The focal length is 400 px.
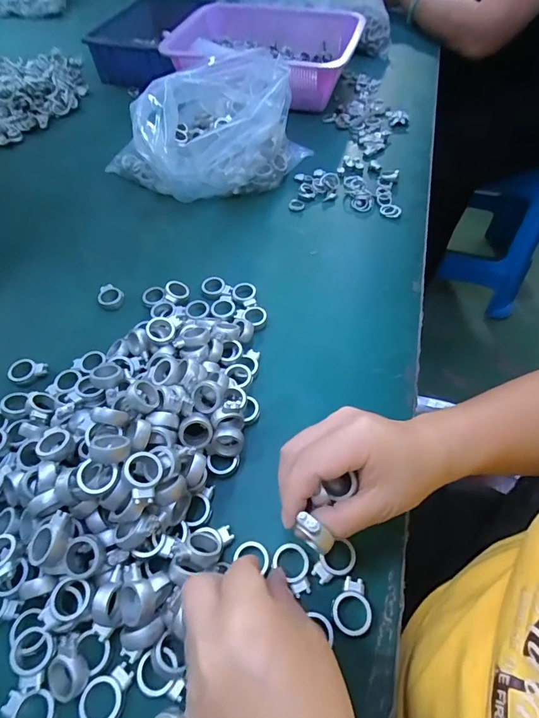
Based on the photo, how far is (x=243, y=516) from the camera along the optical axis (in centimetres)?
31.5

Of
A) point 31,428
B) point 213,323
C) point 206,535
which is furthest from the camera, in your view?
point 213,323

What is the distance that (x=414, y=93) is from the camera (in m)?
0.685

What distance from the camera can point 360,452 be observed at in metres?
0.237

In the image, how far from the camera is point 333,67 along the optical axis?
59.4 centimetres

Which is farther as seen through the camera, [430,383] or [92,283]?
[430,383]

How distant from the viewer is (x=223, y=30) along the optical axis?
28.04 inches

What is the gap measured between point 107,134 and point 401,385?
1.963 feet

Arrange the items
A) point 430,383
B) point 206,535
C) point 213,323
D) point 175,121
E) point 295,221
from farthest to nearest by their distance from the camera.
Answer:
point 430,383
point 295,221
point 175,121
point 213,323
point 206,535

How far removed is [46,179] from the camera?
0.593 meters

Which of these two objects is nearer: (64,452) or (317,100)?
(64,452)

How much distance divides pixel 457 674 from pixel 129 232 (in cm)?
53.2

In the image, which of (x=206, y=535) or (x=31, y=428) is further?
(x=31, y=428)

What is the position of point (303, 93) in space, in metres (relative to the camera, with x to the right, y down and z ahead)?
(0.053, -0.419, 0.636)

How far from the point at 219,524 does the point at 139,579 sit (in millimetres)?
69

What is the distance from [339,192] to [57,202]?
39.1 cm

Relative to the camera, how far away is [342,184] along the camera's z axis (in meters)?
0.552

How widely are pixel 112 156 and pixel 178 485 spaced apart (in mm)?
525

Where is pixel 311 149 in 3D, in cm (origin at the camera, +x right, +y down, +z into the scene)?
(6.3, -31.6, 60.7)

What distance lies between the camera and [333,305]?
0.452 meters

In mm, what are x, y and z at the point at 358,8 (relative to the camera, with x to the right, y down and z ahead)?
(150, -593, 683)

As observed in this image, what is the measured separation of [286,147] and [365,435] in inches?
19.06

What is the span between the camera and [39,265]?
49.6cm
